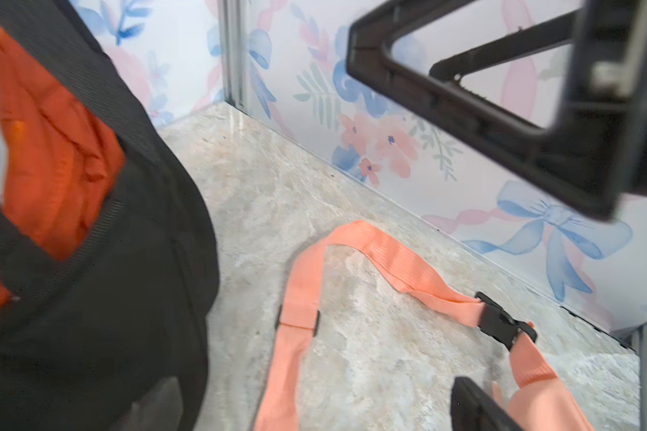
Estimate how far from the lens the black bag at (54, 397) is. In cm, please. Leave out the unit. -> 20.2
Estimate how far from the lens the black buckle at (498, 324) is. In cm, please. Leave out the unit. -> 35.2
Is the target, the black bag at (54, 397), left or right of where the fingers are? -> left
My camera shows the black bag at (54, 397); should I move up or down in this frame to point straight at it? -> down
Would a move to the left bring the gripper in line with the black buckle at (498, 324)? -> no
